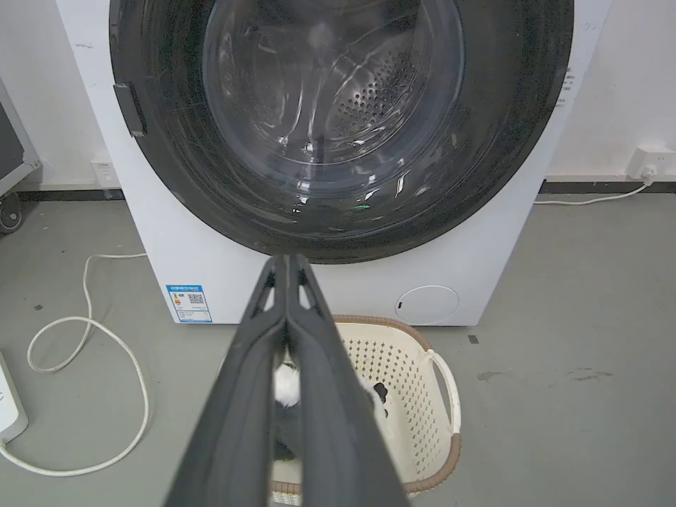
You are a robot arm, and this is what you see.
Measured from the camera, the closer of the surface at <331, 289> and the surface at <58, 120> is the surface at <331, 289>.
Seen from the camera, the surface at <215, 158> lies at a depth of 44.0 cm.
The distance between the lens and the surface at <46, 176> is 103.7 cm.
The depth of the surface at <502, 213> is 53.4 cm.
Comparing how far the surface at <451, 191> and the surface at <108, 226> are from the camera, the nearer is the surface at <451, 191>.
